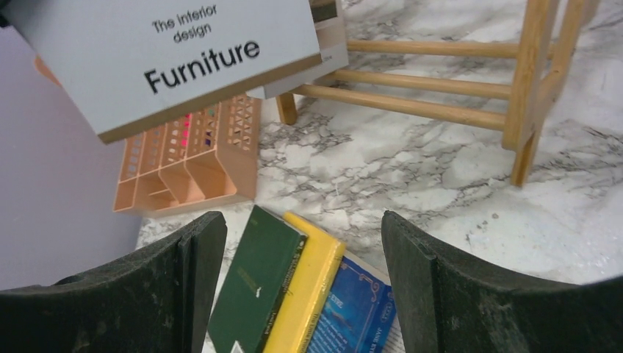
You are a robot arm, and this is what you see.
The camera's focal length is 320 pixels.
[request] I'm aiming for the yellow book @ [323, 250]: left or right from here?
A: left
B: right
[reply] B
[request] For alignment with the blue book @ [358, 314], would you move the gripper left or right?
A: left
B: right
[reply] B
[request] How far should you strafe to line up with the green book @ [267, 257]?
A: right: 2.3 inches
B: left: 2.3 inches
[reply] B
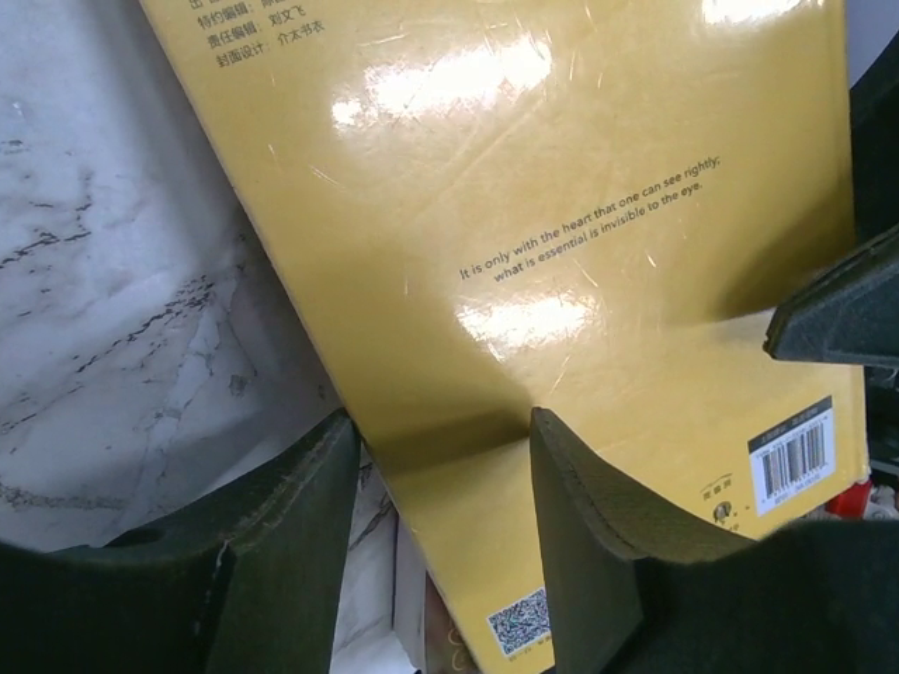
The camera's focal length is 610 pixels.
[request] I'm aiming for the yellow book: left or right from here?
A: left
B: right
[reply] B
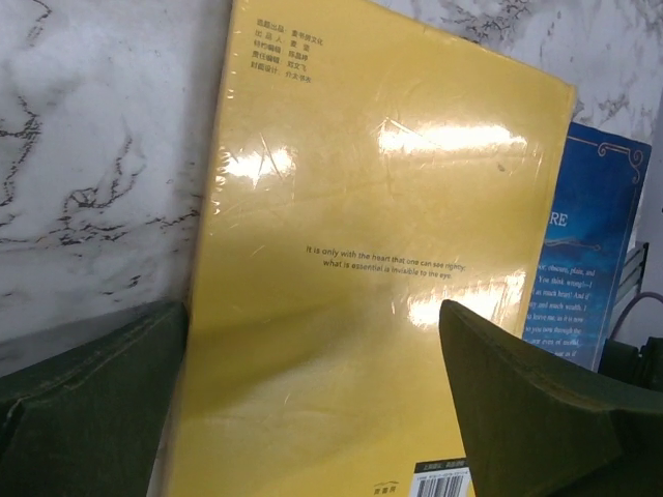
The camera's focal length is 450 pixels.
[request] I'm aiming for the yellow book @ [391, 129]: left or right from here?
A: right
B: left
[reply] A
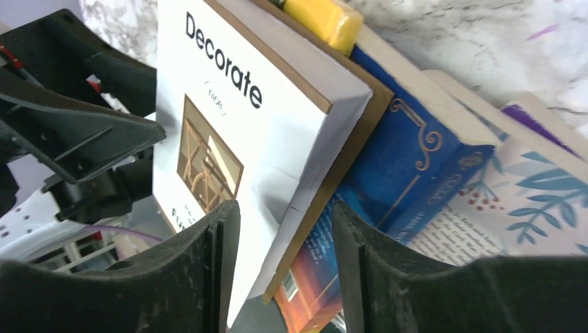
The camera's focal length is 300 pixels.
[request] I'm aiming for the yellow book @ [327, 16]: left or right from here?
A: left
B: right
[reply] B
